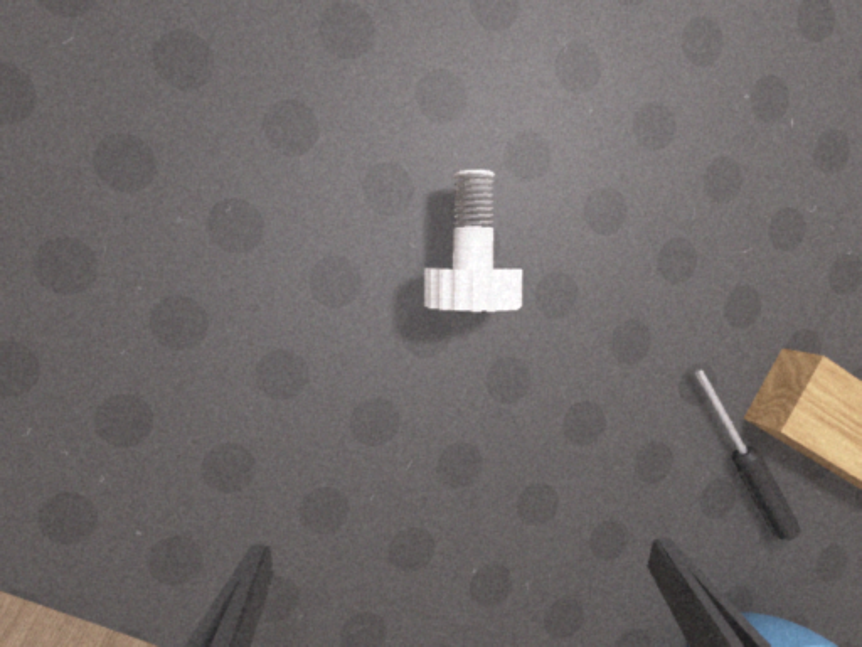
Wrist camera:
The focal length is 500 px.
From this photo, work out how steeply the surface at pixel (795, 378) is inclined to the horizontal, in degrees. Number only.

90

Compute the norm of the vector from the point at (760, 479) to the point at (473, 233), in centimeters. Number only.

24.0

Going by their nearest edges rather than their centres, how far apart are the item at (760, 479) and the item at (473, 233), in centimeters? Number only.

12.8

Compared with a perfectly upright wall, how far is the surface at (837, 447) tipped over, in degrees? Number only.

90

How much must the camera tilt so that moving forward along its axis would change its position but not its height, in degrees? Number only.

77

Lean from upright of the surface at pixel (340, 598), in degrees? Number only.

90

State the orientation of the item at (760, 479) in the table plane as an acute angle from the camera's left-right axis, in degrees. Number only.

56

